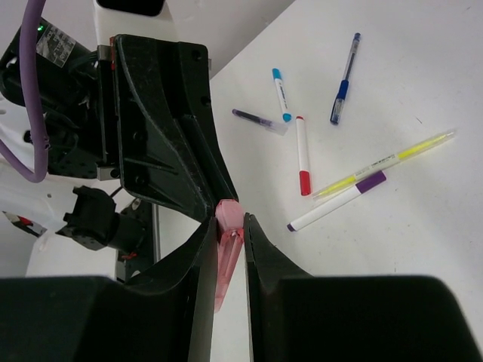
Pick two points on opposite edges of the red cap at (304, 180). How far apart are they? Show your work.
Physical size ~ 3.3 cm
Opposite edges: (304, 170), (306, 195)
Size in the image = sqrt((306 - 304)**2 + (195 - 170)**2) = 25 px
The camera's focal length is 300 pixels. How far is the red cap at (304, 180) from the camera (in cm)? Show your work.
Depth = focal length * physical size / size in the image = 300 * 3.3 / 25 = 39.6 cm
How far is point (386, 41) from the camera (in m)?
0.39
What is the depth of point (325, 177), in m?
0.36
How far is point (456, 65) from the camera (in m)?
0.31
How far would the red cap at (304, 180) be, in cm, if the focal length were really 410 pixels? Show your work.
Depth = focal length * physical size / size in the image = 410 * 3.3 / 25 = 54.1 cm
